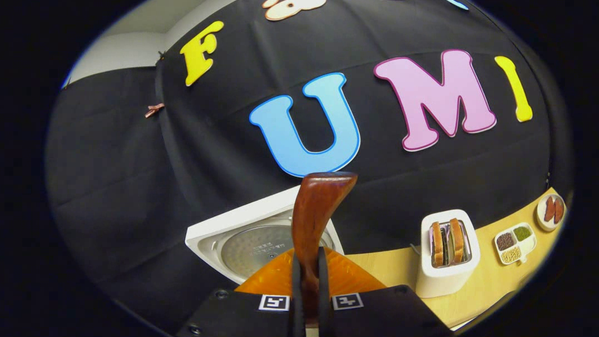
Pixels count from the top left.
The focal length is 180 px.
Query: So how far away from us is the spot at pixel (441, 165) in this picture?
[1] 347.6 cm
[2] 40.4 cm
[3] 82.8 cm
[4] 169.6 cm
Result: 2
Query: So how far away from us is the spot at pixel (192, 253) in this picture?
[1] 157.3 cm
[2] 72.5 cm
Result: 2
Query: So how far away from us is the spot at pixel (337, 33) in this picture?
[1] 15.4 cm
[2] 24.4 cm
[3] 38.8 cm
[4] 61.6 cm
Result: 3
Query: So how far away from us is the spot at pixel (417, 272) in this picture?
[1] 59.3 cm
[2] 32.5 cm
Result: 2
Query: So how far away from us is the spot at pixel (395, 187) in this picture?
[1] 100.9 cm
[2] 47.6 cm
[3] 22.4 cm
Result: 2
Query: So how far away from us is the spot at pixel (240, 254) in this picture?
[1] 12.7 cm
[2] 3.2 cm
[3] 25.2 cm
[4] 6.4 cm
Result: 3
